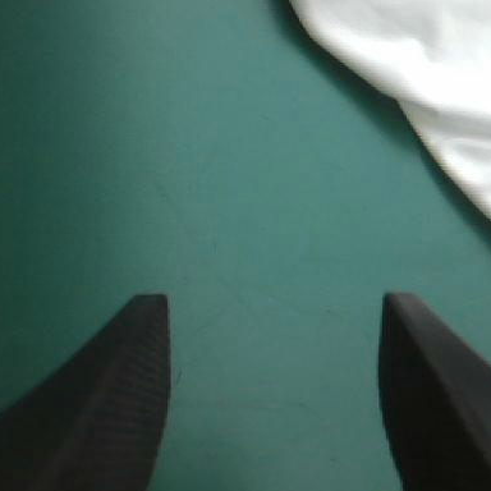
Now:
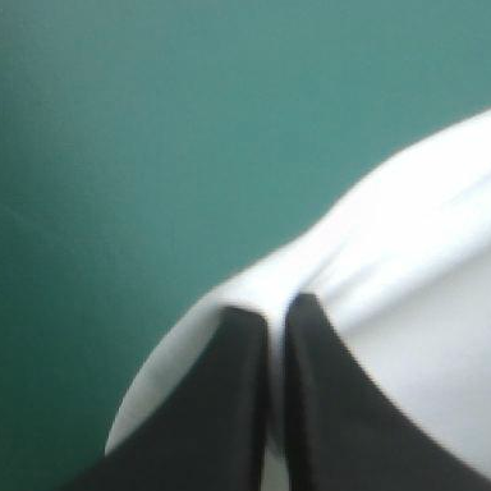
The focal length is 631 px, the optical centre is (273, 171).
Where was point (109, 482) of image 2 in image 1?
on the gripper
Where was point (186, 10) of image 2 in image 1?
out of view
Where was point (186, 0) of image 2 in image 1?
out of view
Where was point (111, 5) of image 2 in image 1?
out of view
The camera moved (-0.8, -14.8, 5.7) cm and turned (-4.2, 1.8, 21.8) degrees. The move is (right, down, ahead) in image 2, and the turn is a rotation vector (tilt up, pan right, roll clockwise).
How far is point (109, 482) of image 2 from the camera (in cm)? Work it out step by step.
Same point in image 1: it moves with the camera, so can't triangulate
Estimated depth ~ 6.2 cm
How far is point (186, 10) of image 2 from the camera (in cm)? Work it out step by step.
Same point in image 1: out of view, so can't triangulate
Estimated depth ~ 36.2 cm
